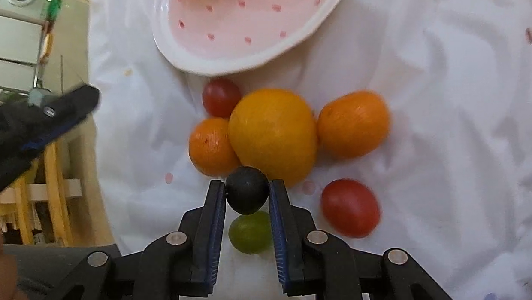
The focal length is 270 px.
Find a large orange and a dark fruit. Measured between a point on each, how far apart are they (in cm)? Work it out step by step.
Large orange: pixel (273, 127), depth ≈ 14.5 cm
Dark fruit: pixel (246, 185), depth ≈ 12.3 cm
Gap across the image ≈ 3.1 cm
Depth gap = 14.5 - 12.3 = 2.2 cm
Straight-line distance = √(gap across the image² + depth gap²) = √(3.1² + 2.2²) = 3.8 cm
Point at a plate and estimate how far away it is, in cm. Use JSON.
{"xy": [234, 28], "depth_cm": 22.3}
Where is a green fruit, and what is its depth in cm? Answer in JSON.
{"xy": [251, 231], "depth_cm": 16.1}
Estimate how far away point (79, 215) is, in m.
1.237
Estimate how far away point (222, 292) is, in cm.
17.8
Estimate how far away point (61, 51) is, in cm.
160.2
